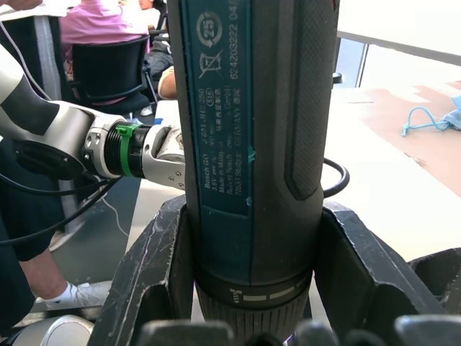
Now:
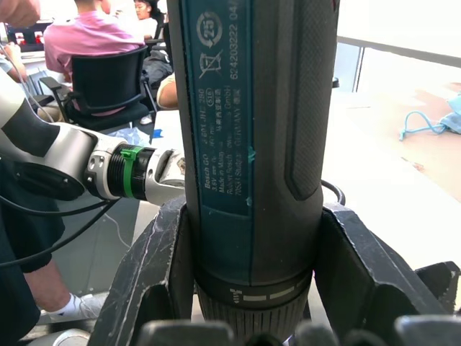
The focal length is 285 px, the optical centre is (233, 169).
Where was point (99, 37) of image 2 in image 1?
[101, 27]
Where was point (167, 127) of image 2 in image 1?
[167, 116]
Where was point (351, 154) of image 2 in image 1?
[354, 148]
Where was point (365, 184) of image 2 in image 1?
[367, 177]
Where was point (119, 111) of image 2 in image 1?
[120, 101]
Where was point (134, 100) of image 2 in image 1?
[135, 90]
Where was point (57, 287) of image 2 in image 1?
[54, 275]
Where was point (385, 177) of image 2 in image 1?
[387, 172]
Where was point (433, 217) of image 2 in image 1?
[435, 212]
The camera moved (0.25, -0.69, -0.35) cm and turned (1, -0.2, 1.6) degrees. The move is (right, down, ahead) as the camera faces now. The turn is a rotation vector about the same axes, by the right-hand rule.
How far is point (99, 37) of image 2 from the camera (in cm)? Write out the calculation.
Match in image 1: (101, 27)
Lens distortion: small
With the camera's turn undone = (101, 27) rotated by (-1, 0.2, -1.6) degrees = (99, 37)
Disparity in x = 99 - 99 = 0 px, too small to triangulate
Depth ≈ 118.0 cm
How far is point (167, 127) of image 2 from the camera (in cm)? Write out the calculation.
Match in image 1: (167, 116)
Lens distortion: small
With the camera's turn undone = (167, 116) rotated by (-1, 0.2, -1.6) degrees = (167, 123)
Disparity in y = 123 - 127 = -4 px, too small to triangulate
Depth ≈ 57.4 cm
